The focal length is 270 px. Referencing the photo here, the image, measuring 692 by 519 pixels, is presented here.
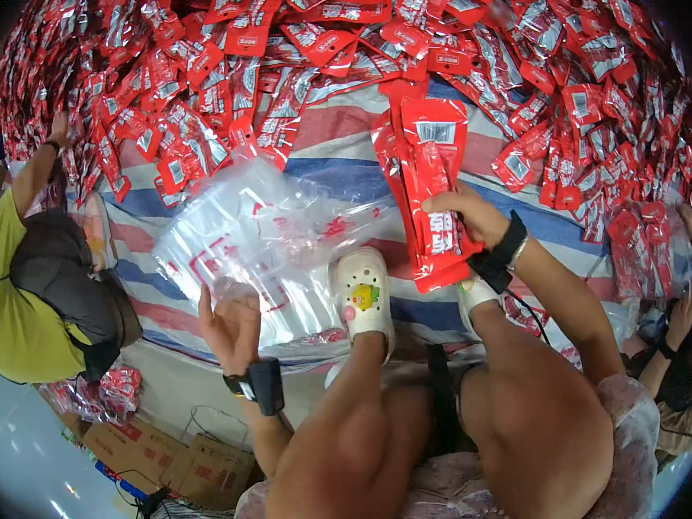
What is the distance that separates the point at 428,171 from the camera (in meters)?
0.29

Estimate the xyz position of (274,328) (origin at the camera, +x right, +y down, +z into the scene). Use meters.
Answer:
(-0.164, 0.156, 0.579)

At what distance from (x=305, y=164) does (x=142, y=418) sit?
1.67 metres

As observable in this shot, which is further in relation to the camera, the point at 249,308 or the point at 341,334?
the point at 341,334

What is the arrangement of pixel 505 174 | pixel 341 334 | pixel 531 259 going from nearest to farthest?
1. pixel 531 259
2. pixel 505 174
3. pixel 341 334

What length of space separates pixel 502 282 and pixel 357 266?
240 millimetres

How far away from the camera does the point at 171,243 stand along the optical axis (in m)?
0.52

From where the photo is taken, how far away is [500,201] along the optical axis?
43.3cm

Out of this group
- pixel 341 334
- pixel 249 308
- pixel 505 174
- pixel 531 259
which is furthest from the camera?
pixel 341 334

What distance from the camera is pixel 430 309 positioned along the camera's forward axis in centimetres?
55.9

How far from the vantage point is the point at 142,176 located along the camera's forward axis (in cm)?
48.1

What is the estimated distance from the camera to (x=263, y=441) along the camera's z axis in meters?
0.29

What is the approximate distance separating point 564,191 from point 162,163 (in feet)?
2.74

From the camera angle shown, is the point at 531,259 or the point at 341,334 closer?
the point at 531,259

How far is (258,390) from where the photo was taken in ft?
0.87

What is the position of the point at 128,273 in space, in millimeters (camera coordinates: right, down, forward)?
(-643, 36, 593)

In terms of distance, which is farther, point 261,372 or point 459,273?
point 459,273

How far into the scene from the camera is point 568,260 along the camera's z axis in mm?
472

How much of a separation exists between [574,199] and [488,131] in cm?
24.7

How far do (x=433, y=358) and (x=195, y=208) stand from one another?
0.53 meters

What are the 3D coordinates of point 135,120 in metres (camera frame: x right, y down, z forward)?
(-0.479, -0.329, 0.403)

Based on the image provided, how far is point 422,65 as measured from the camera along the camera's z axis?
0.33 meters

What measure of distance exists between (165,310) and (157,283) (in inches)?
3.67
